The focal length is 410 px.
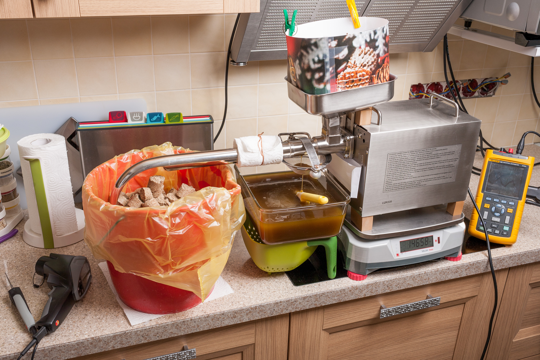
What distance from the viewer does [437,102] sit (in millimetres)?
1119

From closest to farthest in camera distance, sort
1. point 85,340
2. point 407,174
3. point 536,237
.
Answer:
point 85,340
point 407,174
point 536,237

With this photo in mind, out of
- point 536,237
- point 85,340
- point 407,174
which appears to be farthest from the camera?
point 536,237

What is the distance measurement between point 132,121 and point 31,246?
1.45ft

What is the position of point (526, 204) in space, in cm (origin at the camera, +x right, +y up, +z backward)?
(85, -8, -137)

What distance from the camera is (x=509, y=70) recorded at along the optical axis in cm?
170

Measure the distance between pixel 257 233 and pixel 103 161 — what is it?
1.87 ft

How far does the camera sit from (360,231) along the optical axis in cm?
101

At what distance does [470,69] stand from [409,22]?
44 cm

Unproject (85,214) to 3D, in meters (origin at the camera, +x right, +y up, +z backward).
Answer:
(-0.38, -0.07, -0.84)

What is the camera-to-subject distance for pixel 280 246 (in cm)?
97

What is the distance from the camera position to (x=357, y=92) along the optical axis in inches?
33.0

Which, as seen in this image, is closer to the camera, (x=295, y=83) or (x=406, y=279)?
(x=295, y=83)

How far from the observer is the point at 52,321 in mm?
819

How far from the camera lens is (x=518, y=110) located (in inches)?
70.0

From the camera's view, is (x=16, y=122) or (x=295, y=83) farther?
(x=16, y=122)

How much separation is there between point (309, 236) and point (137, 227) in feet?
1.30

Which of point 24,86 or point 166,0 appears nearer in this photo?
point 166,0

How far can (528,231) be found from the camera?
122 cm

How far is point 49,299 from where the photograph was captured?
861 millimetres

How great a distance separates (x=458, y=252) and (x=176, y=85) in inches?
38.6

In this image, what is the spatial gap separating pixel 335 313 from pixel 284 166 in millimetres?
401

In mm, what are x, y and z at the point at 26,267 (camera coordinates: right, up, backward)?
(-599, -216, -1012)
